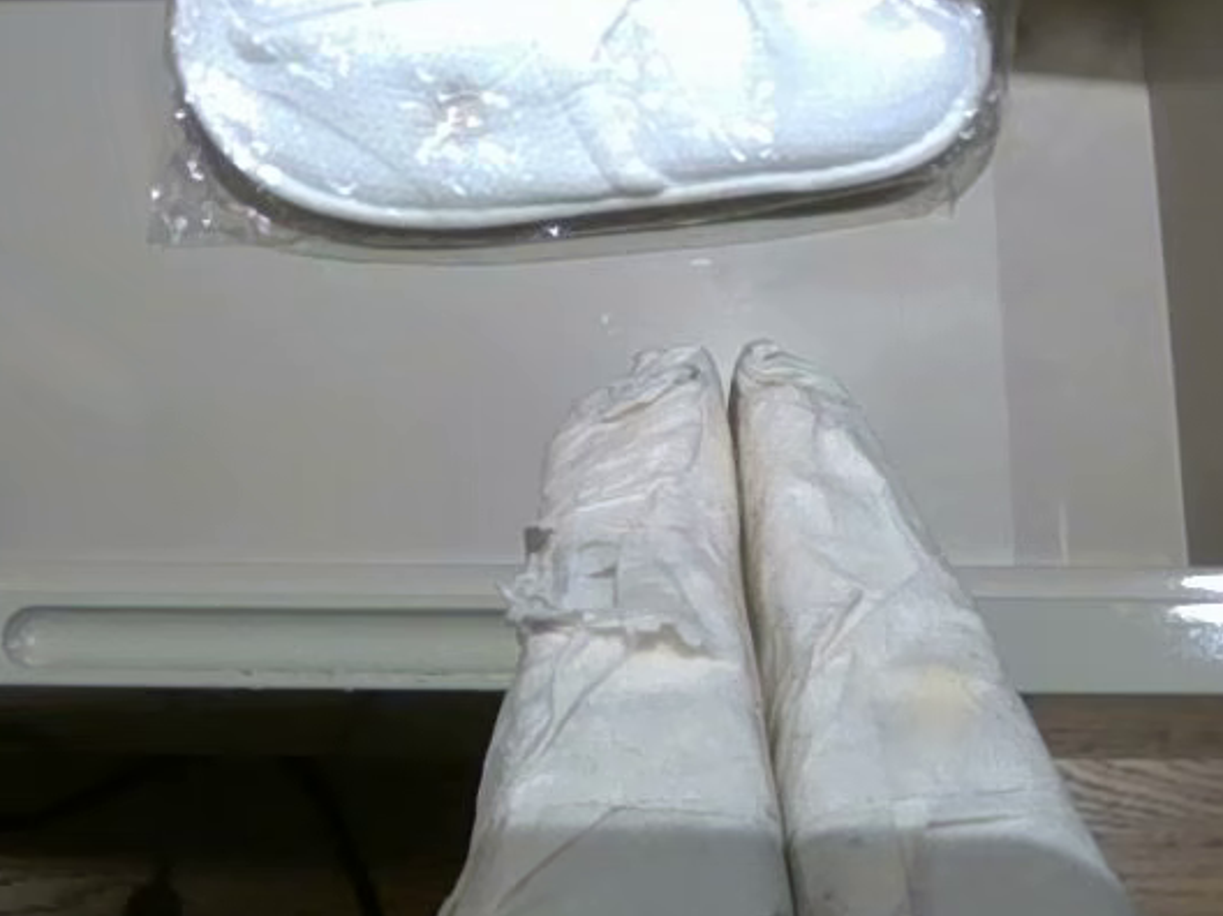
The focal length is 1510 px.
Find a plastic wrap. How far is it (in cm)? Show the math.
Pixel: (544, 47)
Opposite edges: (171, 42), (1010, 25)
Span in the image = sqrt((1010 - 171)**2 + (42 - 25)**2) = 839 px
Real span ~ 28.3 cm
Distance from the camera = focal length * real span / span in the image = 1510 * 28.3 / 839 = 50.9 cm
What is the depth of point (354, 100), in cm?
50.2
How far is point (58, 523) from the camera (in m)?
0.50
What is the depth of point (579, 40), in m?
0.50
